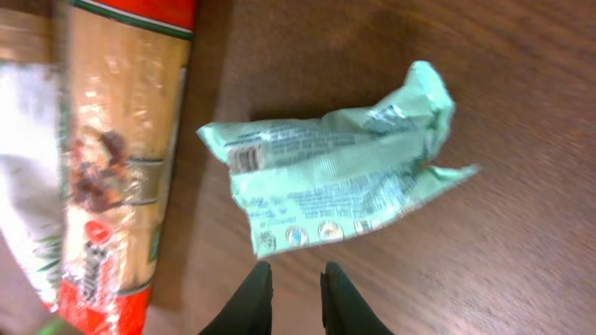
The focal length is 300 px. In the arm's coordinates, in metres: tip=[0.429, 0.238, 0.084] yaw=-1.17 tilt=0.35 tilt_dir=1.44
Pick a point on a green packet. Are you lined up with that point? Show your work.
Green packet: pixel (331, 175)
Spot straight below the gripper: (329, 212)
Error right in the image ≈ 0.001 m
Error up in the image ≈ 0.019 m
Image right, in the arm's axes = (cos(yaw), sin(yaw)) = (cos(-1.17), sin(-1.17)) = (0.390, -0.921)
Image up, in the arm's axes = (-sin(yaw), cos(yaw)) = (0.921, 0.390)
Move = error right · image right + error up · image up = 0.001 · (0.390, -0.921) + 0.019 · (0.921, 0.390) = (0.018, 0.006) m
New position = tip + move = (0.429, 0.238) + (0.018, 0.006) = (0.447, 0.244) m
Length of the move = √(0.018² + 0.006²) = 0.019 m
Lined up (within 0.02 m)? 0.019 < 0.02, so yes
